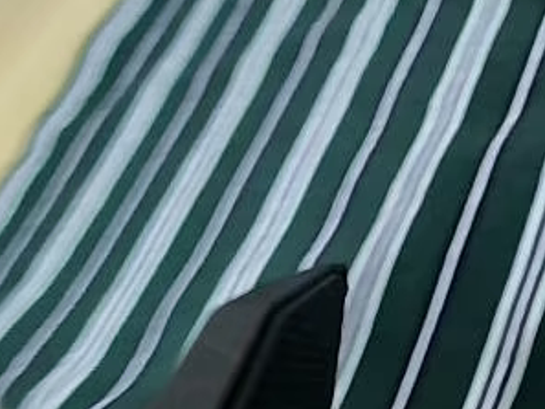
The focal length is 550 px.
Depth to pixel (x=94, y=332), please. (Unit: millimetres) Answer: Looks like 186 millimetres.
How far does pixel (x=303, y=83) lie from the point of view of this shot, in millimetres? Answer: Maybe 194 millimetres.
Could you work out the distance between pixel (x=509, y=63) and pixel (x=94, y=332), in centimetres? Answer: About 15.0 centimetres.
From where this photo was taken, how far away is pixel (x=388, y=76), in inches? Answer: The camera is 7.0 inches from pixel (x=388, y=76).
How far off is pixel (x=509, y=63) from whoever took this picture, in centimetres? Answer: It's roughly 15.7 centimetres from the lens.
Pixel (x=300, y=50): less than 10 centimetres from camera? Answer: no
